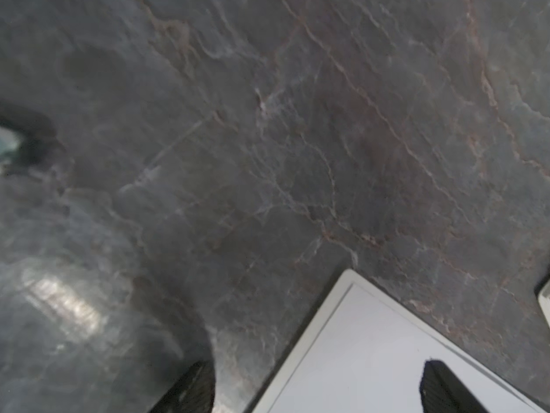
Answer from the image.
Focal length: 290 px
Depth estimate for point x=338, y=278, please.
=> 105 mm from the camera.
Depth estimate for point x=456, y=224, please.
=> 113 mm from the camera.
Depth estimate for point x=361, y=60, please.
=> 95 mm from the camera.
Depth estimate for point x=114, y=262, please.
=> 90 mm from the camera.
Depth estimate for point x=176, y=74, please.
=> 86 mm from the camera.
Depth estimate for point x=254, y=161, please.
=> 93 mm from the camera.
